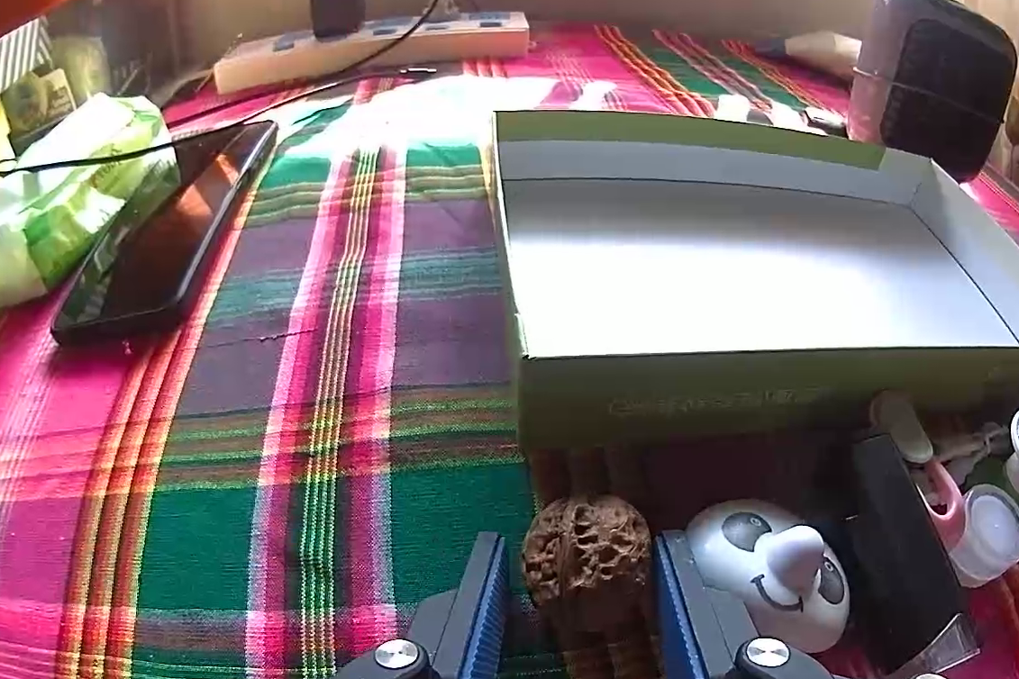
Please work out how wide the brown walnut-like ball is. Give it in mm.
around 26 millimeters

